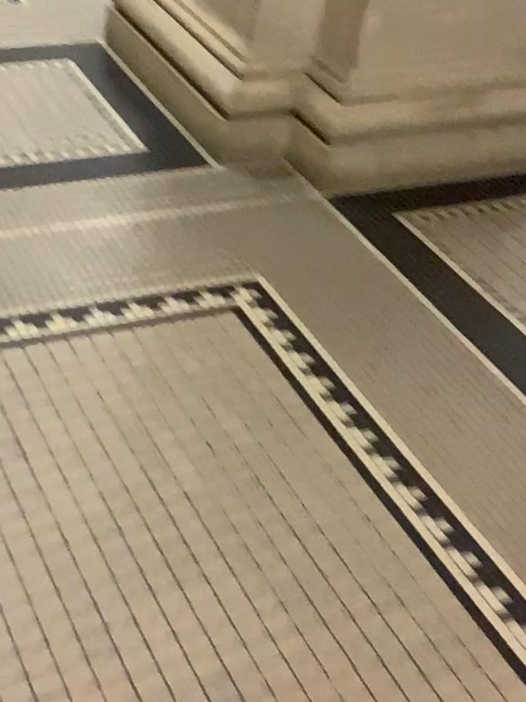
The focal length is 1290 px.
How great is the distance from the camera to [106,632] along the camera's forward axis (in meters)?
1.85

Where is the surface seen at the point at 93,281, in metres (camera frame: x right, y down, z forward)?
(-0.34, -0.14, 2.60)

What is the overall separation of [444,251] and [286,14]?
68 cm

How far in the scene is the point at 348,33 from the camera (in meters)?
3.02

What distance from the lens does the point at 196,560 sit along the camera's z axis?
1998mm

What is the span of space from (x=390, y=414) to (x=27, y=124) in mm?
1329

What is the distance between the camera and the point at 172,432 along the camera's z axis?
7.38ft

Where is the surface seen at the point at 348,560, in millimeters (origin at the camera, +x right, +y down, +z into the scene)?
(131, 325, 2047)

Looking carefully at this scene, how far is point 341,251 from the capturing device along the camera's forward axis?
2.86 metres

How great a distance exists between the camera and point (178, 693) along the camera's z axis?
1.78 m

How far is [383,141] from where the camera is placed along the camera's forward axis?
307 centimetres

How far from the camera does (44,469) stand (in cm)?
213

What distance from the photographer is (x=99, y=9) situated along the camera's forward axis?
385 cm

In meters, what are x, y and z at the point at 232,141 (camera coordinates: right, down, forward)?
(-0.07, -0.51, 3.15)
